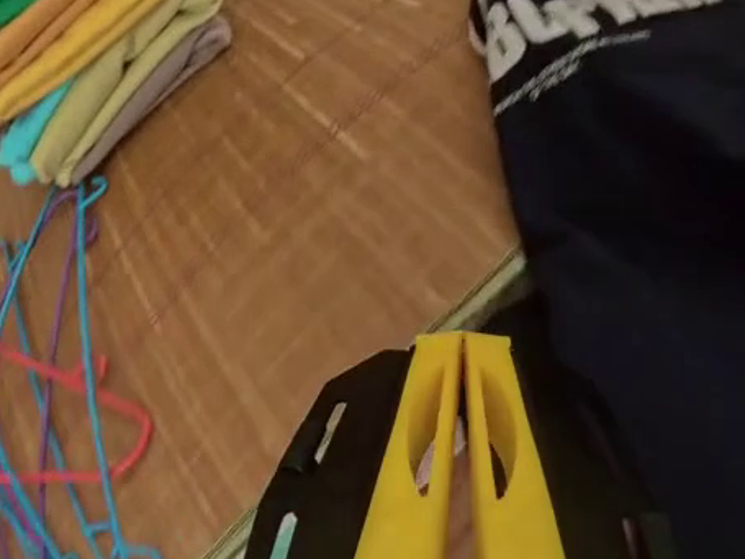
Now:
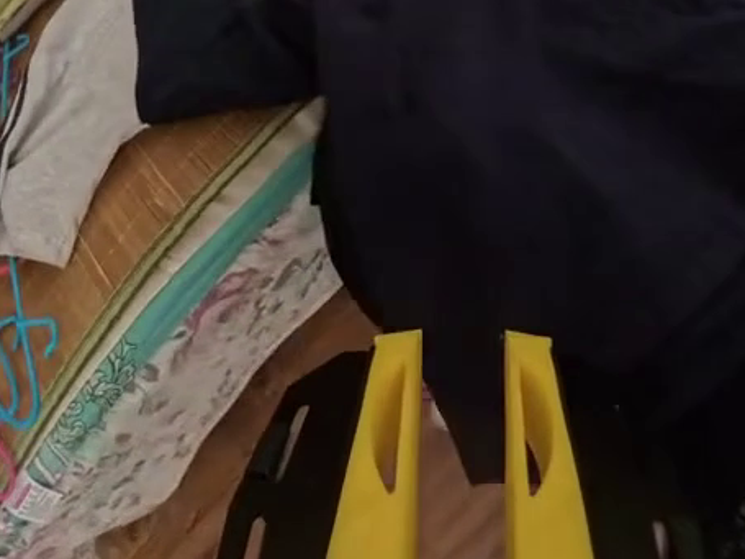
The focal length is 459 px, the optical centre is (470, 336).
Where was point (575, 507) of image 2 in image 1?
moved
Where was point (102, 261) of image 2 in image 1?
[207, 495]
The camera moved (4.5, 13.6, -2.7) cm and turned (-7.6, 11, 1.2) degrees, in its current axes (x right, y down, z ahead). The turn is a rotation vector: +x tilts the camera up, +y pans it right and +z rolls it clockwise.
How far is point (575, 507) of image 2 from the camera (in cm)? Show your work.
In image 1: it moved, so can't triangulate
Depth by eye ≈ 7.6 cm
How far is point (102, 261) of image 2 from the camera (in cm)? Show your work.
In image 1: (207, 495)
Lens distortion: too large to triangulate
Depth by eye ≈ 27.8 cm
